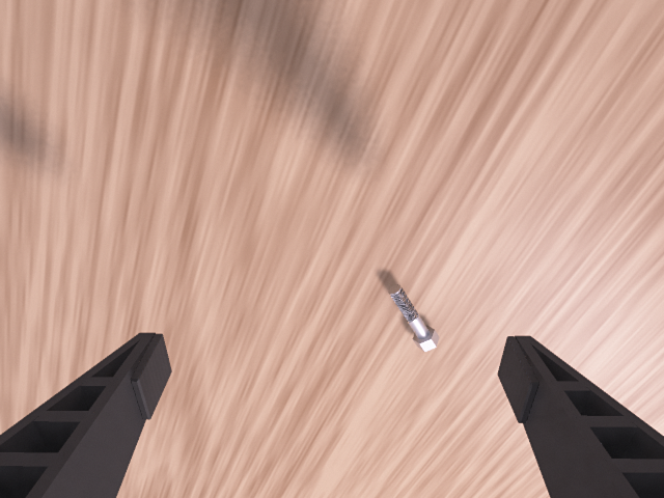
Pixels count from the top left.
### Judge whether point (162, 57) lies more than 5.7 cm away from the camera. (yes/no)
yes

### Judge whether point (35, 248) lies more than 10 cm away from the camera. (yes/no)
yes

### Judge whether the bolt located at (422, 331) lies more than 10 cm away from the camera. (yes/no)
yes

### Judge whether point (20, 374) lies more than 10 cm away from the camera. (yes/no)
yes

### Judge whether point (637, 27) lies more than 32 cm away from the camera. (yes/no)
no

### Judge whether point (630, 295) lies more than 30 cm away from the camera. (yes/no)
no

